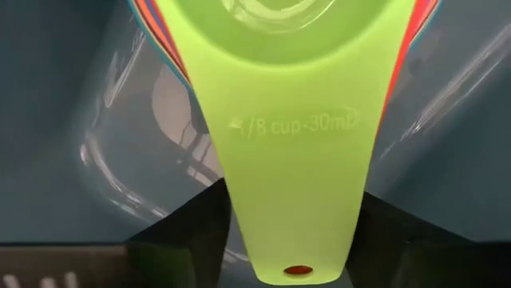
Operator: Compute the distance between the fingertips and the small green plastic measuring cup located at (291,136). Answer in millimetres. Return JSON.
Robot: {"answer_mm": 56}
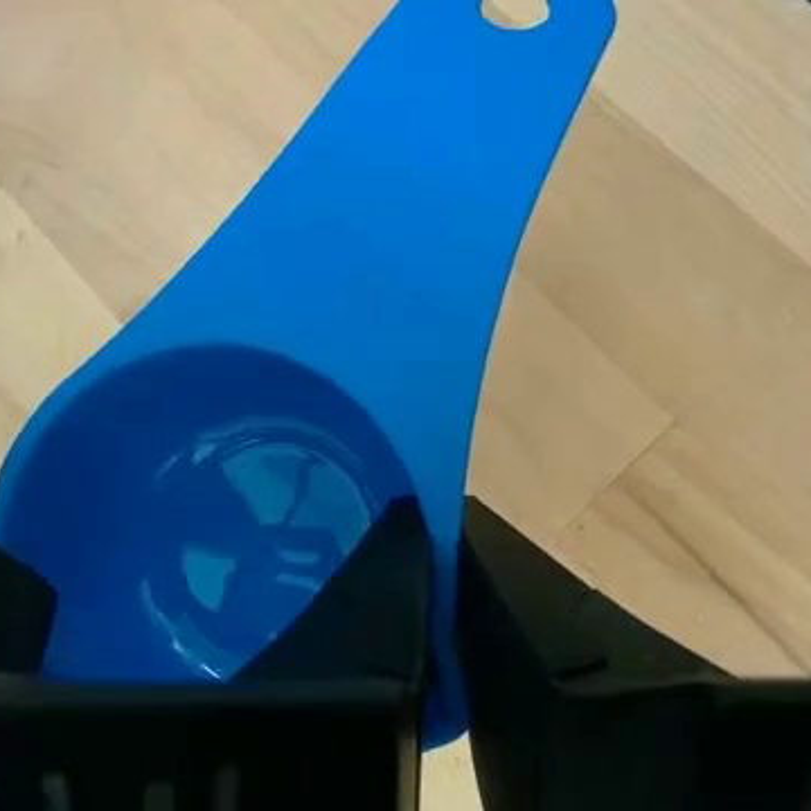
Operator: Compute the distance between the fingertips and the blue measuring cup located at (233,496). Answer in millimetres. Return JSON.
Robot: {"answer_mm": 38}
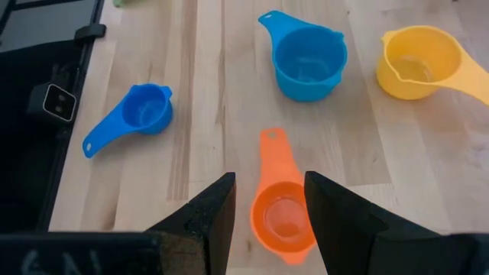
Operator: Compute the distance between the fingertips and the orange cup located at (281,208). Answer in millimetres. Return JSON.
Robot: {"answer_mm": 172}
